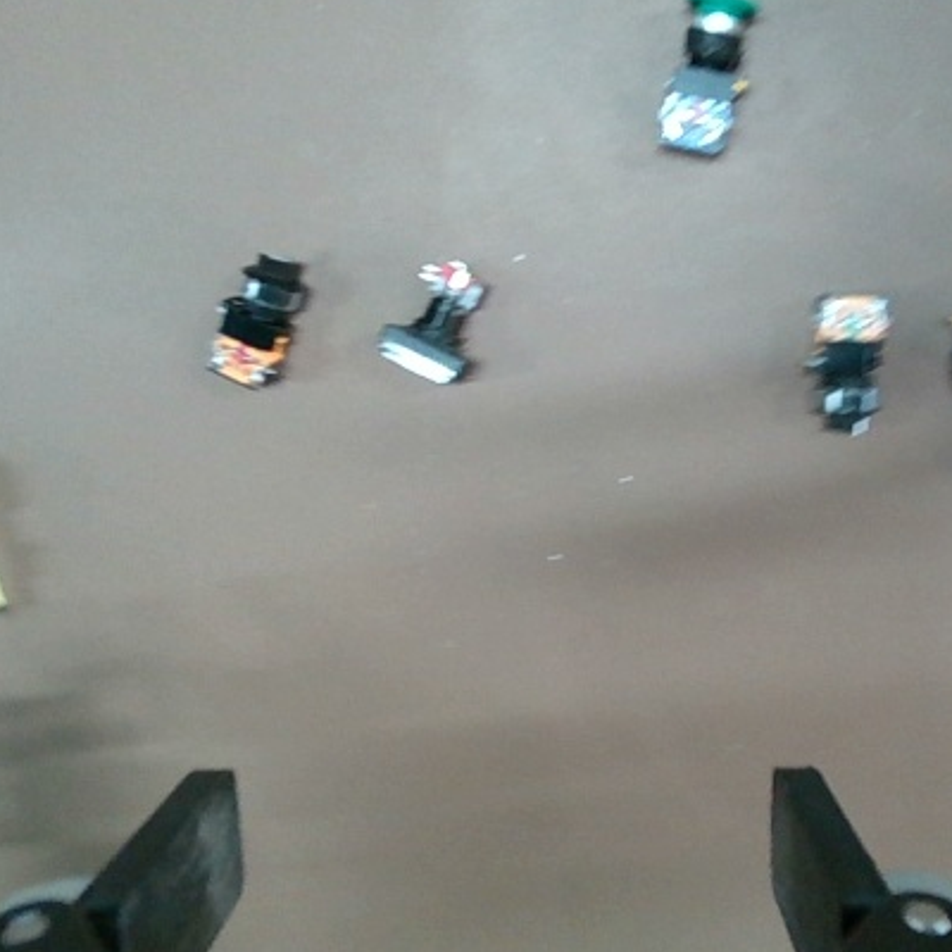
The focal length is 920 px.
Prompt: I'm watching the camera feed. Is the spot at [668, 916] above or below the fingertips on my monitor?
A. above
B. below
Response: B.

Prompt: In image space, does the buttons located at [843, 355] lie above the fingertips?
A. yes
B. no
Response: A.

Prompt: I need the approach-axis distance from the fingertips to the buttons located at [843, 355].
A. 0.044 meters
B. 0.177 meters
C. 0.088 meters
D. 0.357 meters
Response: D.

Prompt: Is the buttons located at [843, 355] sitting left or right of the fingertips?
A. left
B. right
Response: B.

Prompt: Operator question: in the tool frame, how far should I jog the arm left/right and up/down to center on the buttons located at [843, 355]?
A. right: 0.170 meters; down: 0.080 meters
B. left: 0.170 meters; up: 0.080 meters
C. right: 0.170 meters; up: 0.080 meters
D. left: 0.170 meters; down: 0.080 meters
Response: C.

